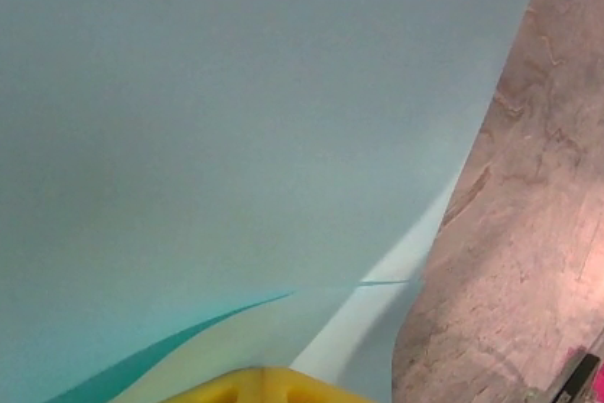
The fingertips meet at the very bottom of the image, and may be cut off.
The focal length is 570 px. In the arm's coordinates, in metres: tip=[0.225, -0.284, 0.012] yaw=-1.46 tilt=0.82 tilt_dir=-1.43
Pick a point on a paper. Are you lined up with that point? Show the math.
Paper: pixel (217, 55)
Where the gripper would land if lowered straight down: (250, 396)
Offset right in the image ≈ -0.006 m
Offset up in the image ≈ 0.057 m
Image right, in the arm's axes = (cos(yaw), sin(yaw)) = (cos(-1.46), sin(-1.46)) = (0.111, -0.994)
Image up, in the arm's axes = (-sin(yaw), cos(yaw)) = (0.994, 0.111)
Move = offset right · image right + offset up · image up = -0.006 · (0.111, -0.994) + 0.057 · (0.994, 0.111) = (0.056, 0.012) m
New position = tip + move = (0.225, -0.284) + (0.056, 0.012) = (0.281, -0.272) m
Length of the move = √(0.056² + 0.012²) = 0.057 m
Lined up (within 0.02 m)? 0.057 ≥ 0.02, so no
